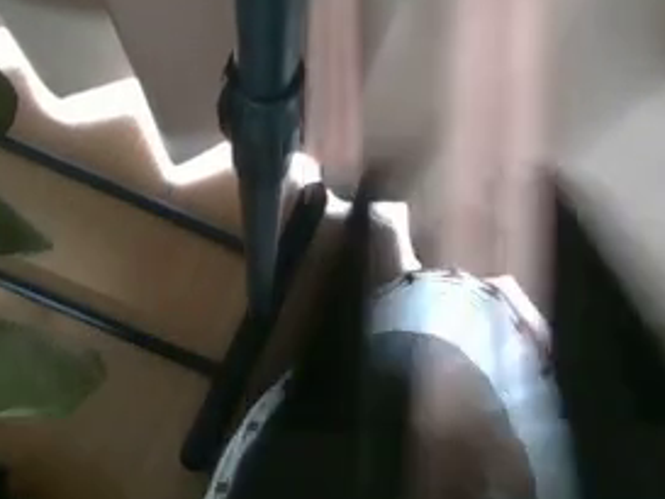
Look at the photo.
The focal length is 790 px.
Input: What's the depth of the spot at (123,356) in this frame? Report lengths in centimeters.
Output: 103.8 cm.
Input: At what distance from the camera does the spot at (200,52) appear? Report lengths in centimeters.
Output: 79.0 cm.
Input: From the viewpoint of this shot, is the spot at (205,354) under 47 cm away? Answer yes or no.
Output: No.
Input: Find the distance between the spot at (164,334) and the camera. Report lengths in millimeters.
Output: 1052 mm.
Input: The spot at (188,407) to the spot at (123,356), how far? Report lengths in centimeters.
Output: 10.6 cm.
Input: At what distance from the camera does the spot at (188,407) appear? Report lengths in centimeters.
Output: 103.8 cm.
